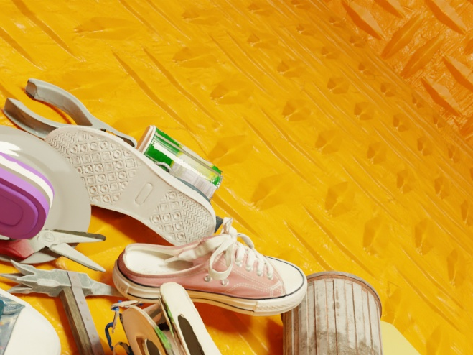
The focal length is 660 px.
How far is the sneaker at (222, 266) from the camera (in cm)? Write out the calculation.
Opposite edges: (115, 261), (306, 284)
Actual span parallel to the image plane: about 21.8 cm
Apparent span = sqrt((306 - 115)^2 + (284 - 261)^2) = 192 px
Depth = focal length * actual span / apparent span = 660 * 21.8 / 192 = 74.9 cm
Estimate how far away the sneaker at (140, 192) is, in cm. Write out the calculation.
Opposite edges: (50, 132), (201, 239)
Actual span parallel to the image plane: about 22.7 cm
Apparent span = sqrt((201 - 50)^2 + (239 - 132)^2) = 185 px
Depth = focal length * actual span / apparent span = 660 * 22.7 / 185 = 81.0 cm
